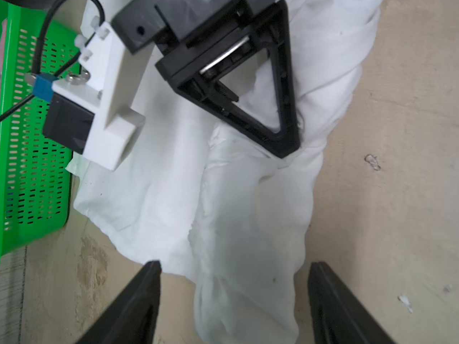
Input: What depth does the camera see the green basket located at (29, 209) at? I need it in millimeters. Just the number.
Output: 329
Input: Should the TCP slide left or right to align with the green basket?
Output: left
